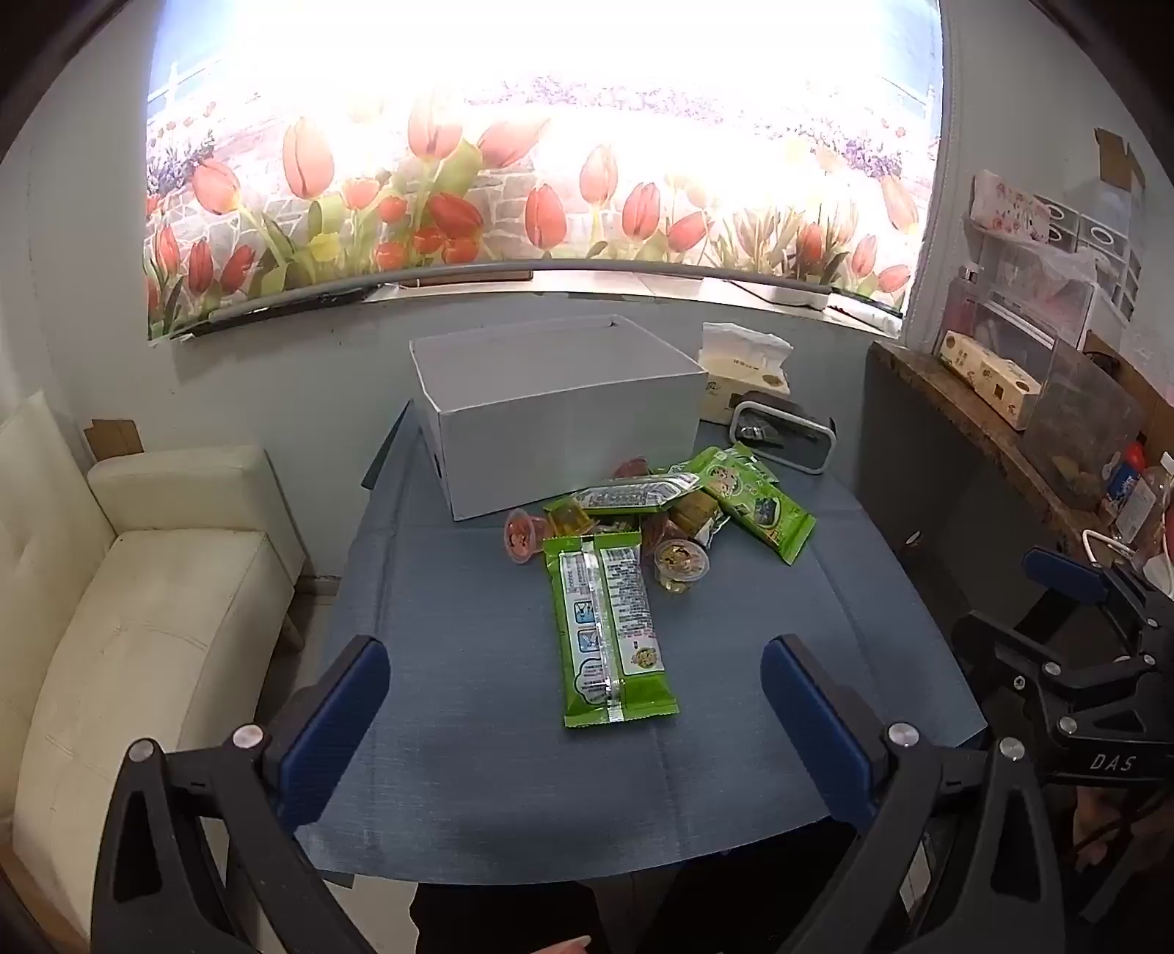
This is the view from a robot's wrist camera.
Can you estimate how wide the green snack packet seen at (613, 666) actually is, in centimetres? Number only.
6.7
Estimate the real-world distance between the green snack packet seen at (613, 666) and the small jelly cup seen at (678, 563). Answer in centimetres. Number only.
11.0
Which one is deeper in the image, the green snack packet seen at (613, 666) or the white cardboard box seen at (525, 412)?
white cardboard box
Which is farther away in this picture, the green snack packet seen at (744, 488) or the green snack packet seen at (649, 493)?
green snack packet seen at (744, 488)
